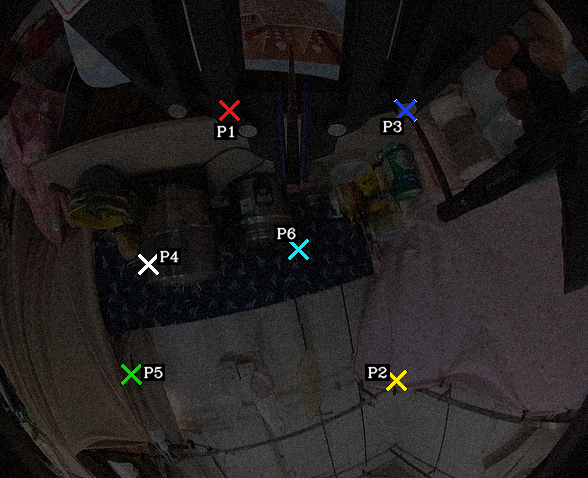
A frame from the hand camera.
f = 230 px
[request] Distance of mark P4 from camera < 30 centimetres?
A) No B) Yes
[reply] A) No
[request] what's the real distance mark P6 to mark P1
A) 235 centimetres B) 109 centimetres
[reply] B) 109 centimetres
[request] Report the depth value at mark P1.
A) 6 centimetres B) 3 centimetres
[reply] A) 6 centimetres
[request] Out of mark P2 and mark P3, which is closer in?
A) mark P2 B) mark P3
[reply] B) mark P3
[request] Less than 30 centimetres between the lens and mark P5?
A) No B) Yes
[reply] A) No
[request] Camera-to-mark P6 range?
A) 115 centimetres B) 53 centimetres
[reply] A) 115 centimetres
